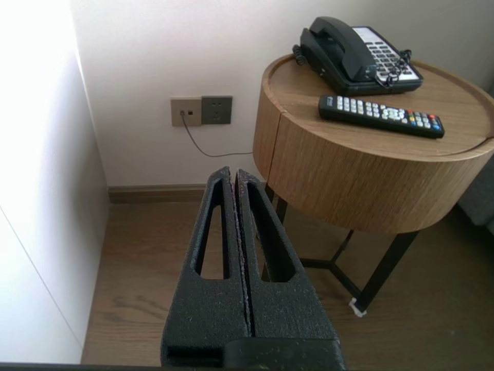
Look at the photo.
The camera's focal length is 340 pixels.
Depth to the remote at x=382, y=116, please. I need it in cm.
Close to 49.3 centimeters.

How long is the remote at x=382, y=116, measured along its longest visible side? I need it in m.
Roughly 0.178 meters at its longest.

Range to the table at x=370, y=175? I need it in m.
Looks like 0.469 meters.

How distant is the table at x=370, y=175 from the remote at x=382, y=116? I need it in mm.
roughly 97 millimeters

